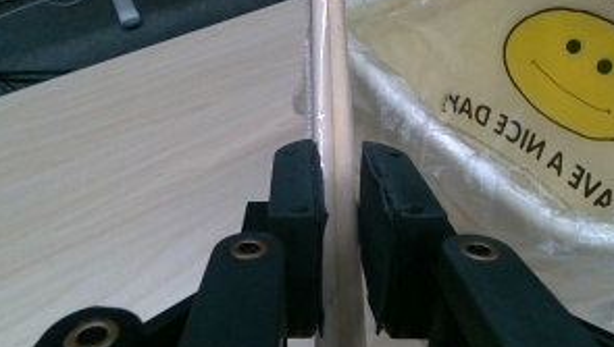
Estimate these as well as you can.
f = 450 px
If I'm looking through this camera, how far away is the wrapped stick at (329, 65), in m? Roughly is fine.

0.13 meters

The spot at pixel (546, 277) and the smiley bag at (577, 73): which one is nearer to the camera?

the spot at pixel (546, 277)

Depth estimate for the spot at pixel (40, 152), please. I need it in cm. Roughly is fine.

35 centimeters

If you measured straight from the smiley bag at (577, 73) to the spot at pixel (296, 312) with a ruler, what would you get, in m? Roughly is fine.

0.24 meters

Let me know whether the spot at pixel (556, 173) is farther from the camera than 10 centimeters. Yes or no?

yes

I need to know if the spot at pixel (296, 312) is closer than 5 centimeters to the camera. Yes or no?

no

